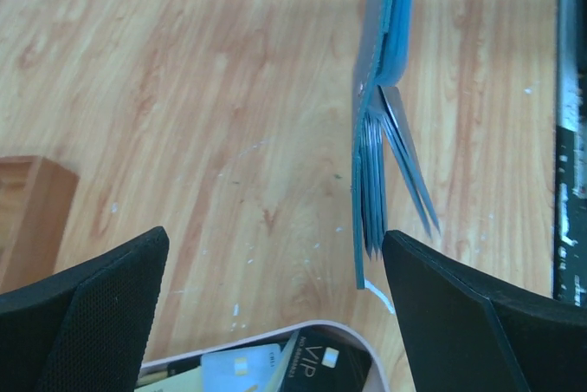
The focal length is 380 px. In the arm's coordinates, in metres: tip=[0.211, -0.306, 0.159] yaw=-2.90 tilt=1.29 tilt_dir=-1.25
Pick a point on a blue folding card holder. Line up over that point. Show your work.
Blue folding card holder: at (378, 110)
Where the gripper would land: (326, 287)
Error right in the picture ≈ 0.044 m
Error up in the picture ≈ 0.038 m
Picture right, in the arm's axes = (cos(yaw), sin(yaw)) = (cos(-2.90), sin(-2.90)) = (-0.971, -0.239)
Picture up, in the arm's axes = (-sin(yaw), cos(yaw)) = (0.239, -0.971)
Move = error right × picture right + error up × picture up = 0.044 × (-0.971, -0.239) + 0.038 × (0.239, -0.971) = (-0.034, -0.047) m
Goal = tip + move = (0.211, -0.306) + (-0.034, -0.047) = (0.177, -0.353) m
Distance to move = √((-0.034)² + (-0.047)²) = 0.058 m
Lined up before the move (within 0.02 m)? 0.058 ≥ 0.02, so no
